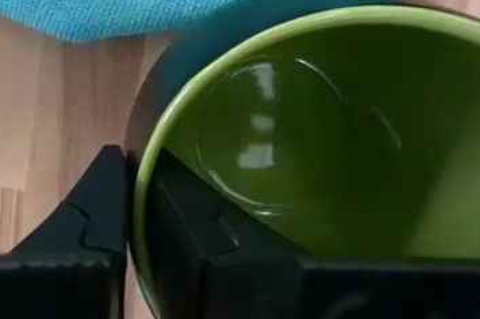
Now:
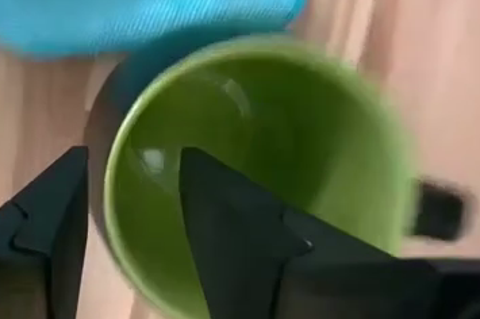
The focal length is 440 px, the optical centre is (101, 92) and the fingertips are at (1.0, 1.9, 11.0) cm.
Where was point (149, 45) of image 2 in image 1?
[211, 18]
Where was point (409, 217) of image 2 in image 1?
out of view
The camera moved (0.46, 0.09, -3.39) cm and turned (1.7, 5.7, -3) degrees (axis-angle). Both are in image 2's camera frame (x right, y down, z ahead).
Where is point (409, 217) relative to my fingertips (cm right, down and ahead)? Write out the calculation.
In image 1: out of view, so can't triangulate
Depth ≈ 12.6 cm
Right of the camera = (x − centre x) × depth / focal length = (409 − 101) × 12.6 / 440 = 8.8 cm
Down from the camera = (y − centre y) × depth / focal length = (217 − 92) × 12.6 / 440 = 3.6 cm
From the fingertips = (right, down, depth) − fingertips = (8.8, 3.6, 12.6) − (1.0, 1.9, 11.0) = (7.8, 1.7, 1.6) cm
Between the fingers? no
